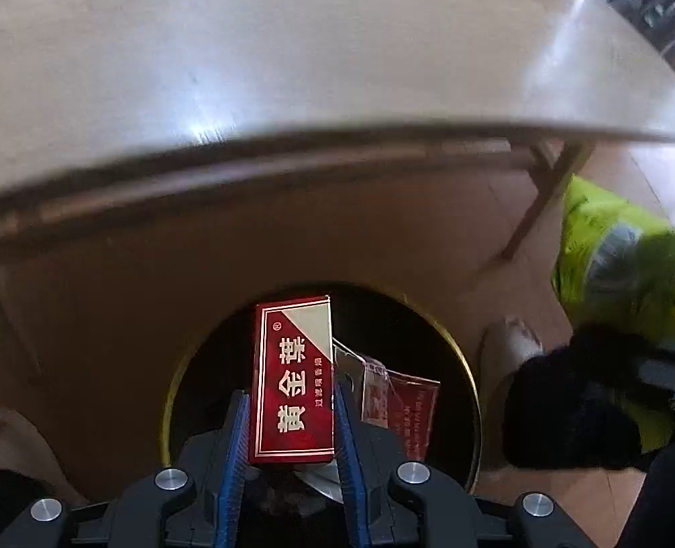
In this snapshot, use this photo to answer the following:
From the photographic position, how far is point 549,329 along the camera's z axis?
0.676 metres

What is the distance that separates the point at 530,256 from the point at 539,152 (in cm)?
25.8

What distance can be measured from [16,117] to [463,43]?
0.231 meters

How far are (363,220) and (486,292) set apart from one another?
242 mm

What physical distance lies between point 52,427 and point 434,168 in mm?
583

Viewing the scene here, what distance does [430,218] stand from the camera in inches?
27.87

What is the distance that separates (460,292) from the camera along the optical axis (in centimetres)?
65.9

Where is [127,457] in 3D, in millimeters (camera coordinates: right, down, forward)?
(-257, 229, 430)

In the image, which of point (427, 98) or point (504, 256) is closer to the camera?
point (427, 98)

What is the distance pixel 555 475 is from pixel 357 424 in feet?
2.181

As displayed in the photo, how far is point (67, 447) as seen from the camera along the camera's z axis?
41.0 centimetres

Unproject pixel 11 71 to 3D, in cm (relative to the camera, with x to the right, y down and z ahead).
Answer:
(-14.4, -9.7, 12.8)

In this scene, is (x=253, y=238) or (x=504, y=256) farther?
(x=504, y=256)

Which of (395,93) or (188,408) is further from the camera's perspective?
(188,408)

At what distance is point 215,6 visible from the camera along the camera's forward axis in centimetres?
17.3

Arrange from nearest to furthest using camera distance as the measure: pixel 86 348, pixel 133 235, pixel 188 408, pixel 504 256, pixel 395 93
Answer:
1. pixel 395 93
2. pixel 188 408
3. pixel 86 348
4. pixel 133 235
5. pixel 504 256

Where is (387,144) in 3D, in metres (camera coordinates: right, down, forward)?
(0.021, -0.053, 0.163)

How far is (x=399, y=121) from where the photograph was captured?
15.7cm

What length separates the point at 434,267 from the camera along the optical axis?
666 millimetres

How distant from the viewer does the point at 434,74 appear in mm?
181

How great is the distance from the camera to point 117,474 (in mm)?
417

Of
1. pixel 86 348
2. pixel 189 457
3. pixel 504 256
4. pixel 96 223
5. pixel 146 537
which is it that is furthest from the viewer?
pixel 504 256

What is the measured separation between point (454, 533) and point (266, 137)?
130 millimetres
